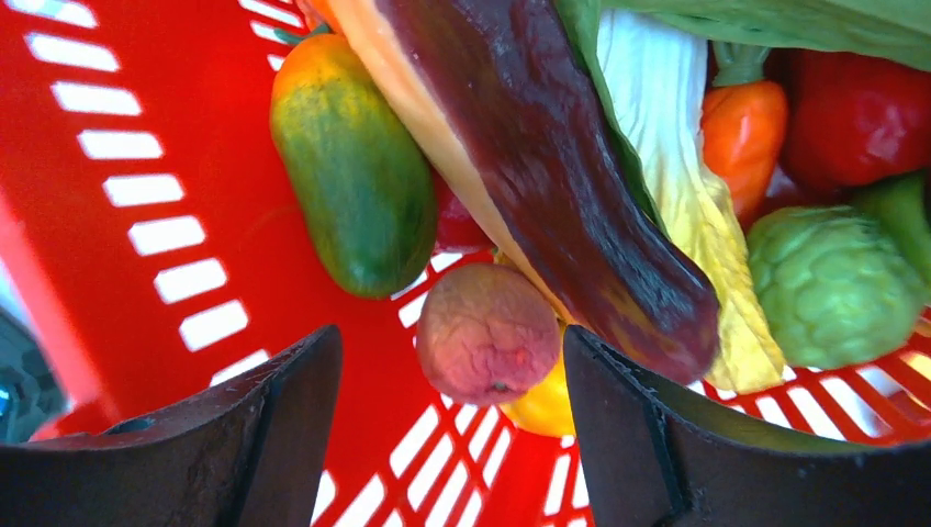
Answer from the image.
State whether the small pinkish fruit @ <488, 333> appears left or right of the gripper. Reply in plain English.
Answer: The answer is right.
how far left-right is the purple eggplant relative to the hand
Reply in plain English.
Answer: Roughly 0.029 meters right.
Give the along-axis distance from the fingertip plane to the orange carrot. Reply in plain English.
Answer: The orange carrot: 0.117 meters.
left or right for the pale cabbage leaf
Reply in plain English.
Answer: That's right.
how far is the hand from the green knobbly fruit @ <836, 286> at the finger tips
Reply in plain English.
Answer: Estimated at 0.155 meters.
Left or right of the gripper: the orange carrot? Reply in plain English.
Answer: Right for the orange carrot.
